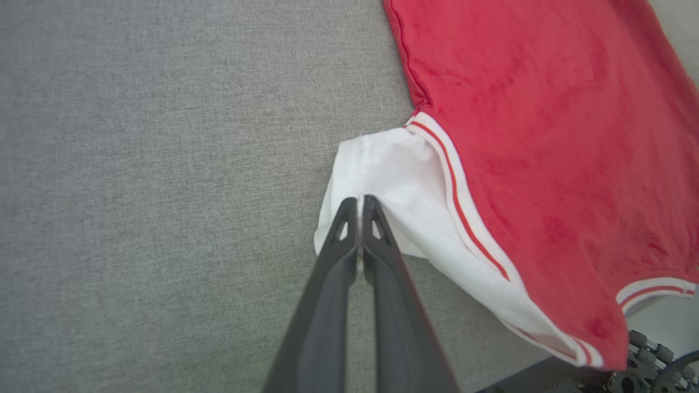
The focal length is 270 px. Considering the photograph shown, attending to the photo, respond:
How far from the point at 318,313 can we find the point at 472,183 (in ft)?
0.44

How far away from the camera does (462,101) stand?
0.586ft

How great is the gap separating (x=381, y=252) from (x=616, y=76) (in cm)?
29.5

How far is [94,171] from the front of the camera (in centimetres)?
13.0

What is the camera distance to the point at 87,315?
0.12 metres

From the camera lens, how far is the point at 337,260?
0.07 m

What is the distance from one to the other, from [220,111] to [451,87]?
0.481 ft

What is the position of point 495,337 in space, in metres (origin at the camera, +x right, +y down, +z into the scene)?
(0.086, 0.088, 0.154)

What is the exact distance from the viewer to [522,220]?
164mm

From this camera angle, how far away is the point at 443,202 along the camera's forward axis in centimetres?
15.5

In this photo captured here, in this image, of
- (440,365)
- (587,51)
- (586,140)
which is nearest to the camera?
(440,365)

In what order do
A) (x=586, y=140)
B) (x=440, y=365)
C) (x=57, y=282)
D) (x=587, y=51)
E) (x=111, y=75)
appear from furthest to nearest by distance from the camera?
(x=587, y=51) → (x=586, y=140) → (x=111, y=75) → (x=57, y=282) → (x=440, y=365)

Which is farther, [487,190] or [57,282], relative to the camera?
[487,190]

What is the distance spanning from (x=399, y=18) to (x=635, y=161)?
0.704ft

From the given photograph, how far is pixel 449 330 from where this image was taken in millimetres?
151

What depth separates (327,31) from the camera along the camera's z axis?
0.18 metres

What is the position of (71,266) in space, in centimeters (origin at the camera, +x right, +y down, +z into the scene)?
(-13.1, 3.7, 12.0)

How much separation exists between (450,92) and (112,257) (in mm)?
213

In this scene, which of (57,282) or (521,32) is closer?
(57,282)

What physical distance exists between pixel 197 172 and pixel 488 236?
167mm

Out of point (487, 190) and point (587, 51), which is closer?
point (487, 190)

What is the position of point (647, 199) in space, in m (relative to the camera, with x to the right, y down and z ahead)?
(0.231, 0.009, 0.194)

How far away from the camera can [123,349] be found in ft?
0.39
